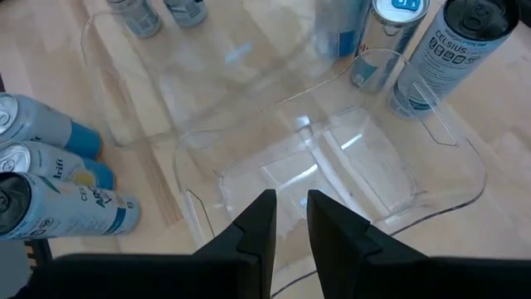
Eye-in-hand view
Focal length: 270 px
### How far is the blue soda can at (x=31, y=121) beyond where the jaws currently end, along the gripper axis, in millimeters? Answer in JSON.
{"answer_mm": 191}

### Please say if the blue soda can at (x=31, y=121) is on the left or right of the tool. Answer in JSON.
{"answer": "left"}

